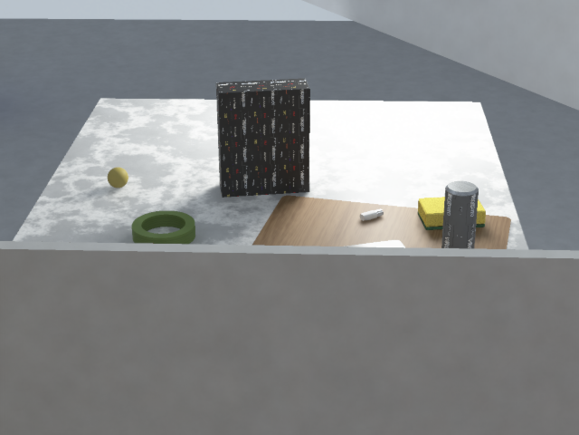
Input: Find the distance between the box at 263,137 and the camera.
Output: 6.5 ft or so.
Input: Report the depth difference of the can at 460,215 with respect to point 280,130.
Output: Estimated -0.9 ft.
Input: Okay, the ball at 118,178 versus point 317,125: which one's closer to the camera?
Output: The ball at 118,178 is the nearer one.
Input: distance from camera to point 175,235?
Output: Somewhere near 6.0 ft.
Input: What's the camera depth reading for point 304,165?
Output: About 6.6 ft from the camera.
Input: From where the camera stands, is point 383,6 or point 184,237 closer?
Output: The nearer one is point 184,237.
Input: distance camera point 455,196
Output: Around 5.6 ft.
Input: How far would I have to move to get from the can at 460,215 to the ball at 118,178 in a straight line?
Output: About 2.2 ft apart.
